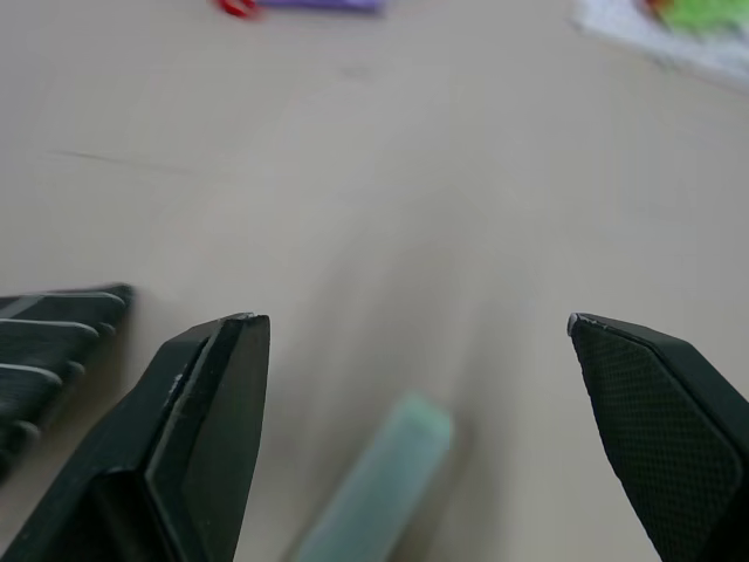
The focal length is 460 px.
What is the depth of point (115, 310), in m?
0.190
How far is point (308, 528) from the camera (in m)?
0.156
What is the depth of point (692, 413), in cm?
6.3
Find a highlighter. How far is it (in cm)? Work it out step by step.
Position in the image: (382, 493)
Edges: (348, 471), (411, 516)
Size in the image = sqrt((411 - 348)^2 + (516 - 471)^2) = 77 px
Physical size: about 2.6 cm
Depth = focal length * physical size / size in the image = 460 * 2.6 / 77 = 15.5 cm
